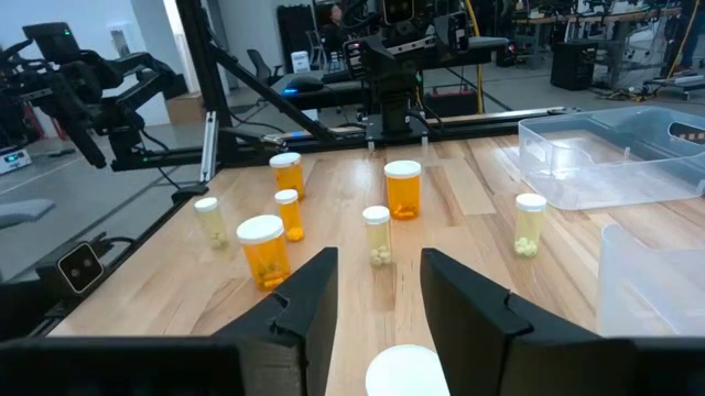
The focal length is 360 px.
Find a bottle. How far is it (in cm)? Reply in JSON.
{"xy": [376, 215], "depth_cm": 35.1}
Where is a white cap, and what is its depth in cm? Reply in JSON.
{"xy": [260, 229], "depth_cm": 34.2}
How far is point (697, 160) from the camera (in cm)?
39.5
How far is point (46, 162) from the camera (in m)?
4.113
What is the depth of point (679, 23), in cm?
348.2
